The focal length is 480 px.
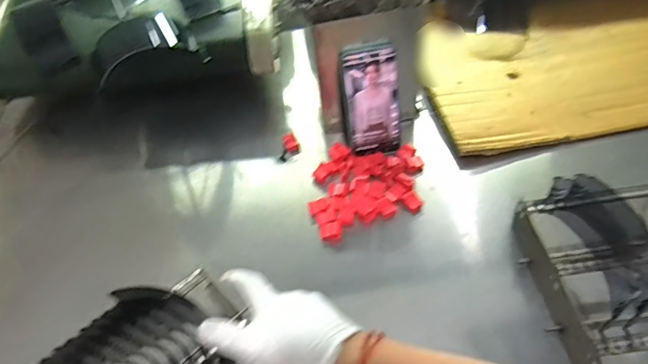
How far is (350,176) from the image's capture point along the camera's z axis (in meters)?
0.692

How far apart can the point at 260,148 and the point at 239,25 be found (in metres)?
0.277

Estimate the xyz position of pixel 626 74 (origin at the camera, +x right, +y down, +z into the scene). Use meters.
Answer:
(0.500, -0.177, 0.768)

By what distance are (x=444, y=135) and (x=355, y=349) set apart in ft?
1.445

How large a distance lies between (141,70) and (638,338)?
0.701 meters

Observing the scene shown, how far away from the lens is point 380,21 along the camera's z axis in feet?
2.801

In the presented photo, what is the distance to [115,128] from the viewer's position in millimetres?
850

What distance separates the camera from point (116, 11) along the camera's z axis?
0.715 metres

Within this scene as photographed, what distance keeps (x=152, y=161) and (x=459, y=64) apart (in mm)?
576

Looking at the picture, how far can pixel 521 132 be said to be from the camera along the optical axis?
0.722 meters

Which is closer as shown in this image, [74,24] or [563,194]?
[563,194]

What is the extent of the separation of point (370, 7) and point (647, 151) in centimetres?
47.4

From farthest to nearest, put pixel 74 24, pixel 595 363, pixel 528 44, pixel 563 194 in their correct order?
1. pixel 528 44
2. pixel 74 24
3. pixel 563 194
4. pixel 595 363

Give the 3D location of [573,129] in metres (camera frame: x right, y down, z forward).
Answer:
(0.389, -0.082, 0.731)

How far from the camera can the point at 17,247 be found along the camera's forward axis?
66.3 centimetres

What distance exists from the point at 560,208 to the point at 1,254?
2.376ft

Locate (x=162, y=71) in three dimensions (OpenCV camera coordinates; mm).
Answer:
(-240, -165, 714)

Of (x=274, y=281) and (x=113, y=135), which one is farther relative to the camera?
(x=274, y=281)

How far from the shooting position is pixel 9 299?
613 mm

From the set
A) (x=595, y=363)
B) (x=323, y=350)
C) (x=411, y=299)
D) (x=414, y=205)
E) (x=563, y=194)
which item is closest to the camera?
(x=323, y=350)

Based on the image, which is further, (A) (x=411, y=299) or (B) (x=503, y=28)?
(A) (x=411, y=299)

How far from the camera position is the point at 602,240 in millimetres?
535

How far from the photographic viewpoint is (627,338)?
454 millimetres
